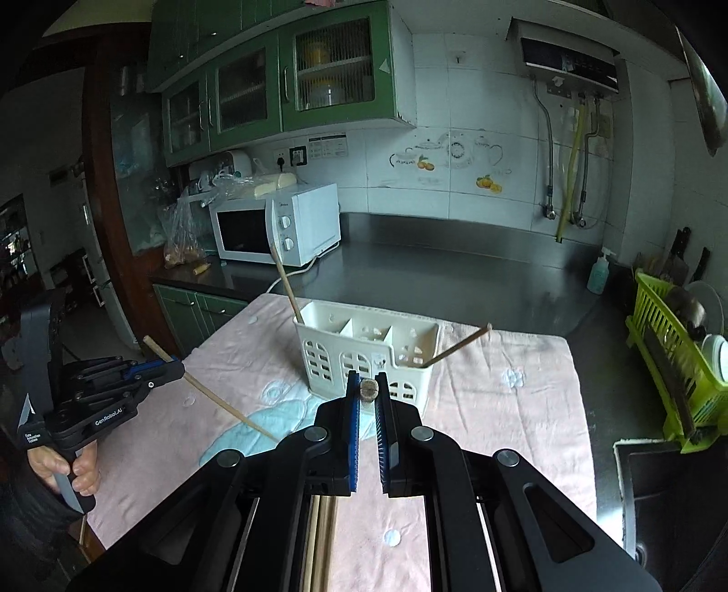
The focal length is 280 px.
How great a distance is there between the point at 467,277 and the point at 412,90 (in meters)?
0.671

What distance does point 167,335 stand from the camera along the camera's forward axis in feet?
3.937

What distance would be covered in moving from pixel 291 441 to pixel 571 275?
44.53 inches

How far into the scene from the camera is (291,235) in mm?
860

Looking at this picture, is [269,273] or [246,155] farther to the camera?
[246,155]

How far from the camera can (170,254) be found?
1.043m

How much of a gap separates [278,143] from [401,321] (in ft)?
3.643

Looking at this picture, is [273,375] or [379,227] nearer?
[273,375]

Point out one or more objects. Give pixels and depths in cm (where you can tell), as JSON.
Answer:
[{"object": "sink", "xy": [669, 491]}, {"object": "cream utensil holder", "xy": [364, 359], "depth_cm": 35.4}, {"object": "soap bottle", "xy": [598, 270], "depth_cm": 69.8}]

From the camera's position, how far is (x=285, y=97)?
0.661 m

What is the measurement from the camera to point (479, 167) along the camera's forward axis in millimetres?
863

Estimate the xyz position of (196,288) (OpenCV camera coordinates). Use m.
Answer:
(-0.632, -0.080, 0.929)

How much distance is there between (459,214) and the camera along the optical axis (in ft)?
3.228

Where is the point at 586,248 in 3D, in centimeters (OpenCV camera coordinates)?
(86.2, -23.8, 80.9)

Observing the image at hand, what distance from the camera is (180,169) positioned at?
1084 millimetres

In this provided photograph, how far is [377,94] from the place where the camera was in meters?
0.585

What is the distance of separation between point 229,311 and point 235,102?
0.772 m

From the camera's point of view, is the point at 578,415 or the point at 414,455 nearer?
the point at 414,455
